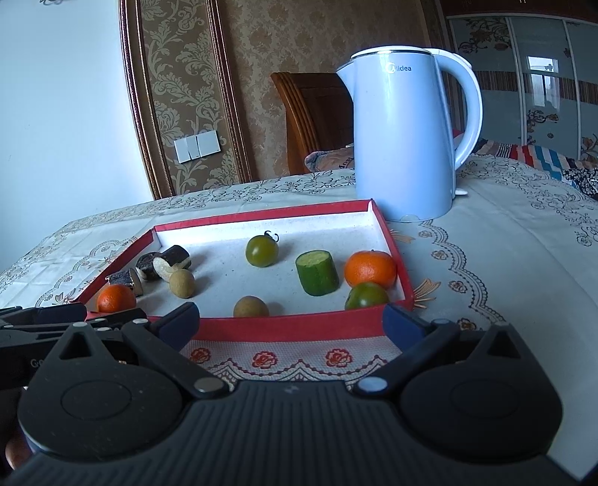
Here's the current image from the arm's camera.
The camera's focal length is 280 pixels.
Judge whether the point at (244, 67) lies more than 90 in away from the camera.
=> No.
Taking depth into account, what's the distance between the point at (165, 302) and the point at (286, 9)? (in inches)
=> 58.3 in.
camera to the point at (496, 243) distance pls
(in inches)
=> 10.1 in.
Of the point at (415, 147) and the point at (68, 187), which lies nearer to the camera?
=> The point at (415, 147).
Please report the distance between the lens and the point at (417, 329). (in inches)
=> 3.6 in.
